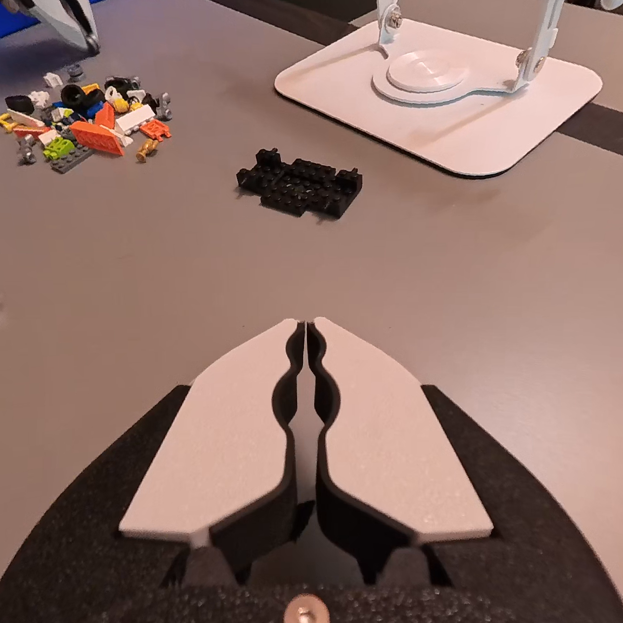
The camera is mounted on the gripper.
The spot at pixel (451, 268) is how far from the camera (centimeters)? 22.3 centimeters.
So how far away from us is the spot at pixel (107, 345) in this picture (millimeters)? Its depth is about 211 millimeters.
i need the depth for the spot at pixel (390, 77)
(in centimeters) 33.4 centimeters, roughly.
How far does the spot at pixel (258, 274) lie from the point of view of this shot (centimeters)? Approximately 23.3 centimeters.
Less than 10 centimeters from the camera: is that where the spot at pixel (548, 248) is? no
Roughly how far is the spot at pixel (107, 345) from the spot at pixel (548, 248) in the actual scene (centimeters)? Straight line: 25.2 centimeters.
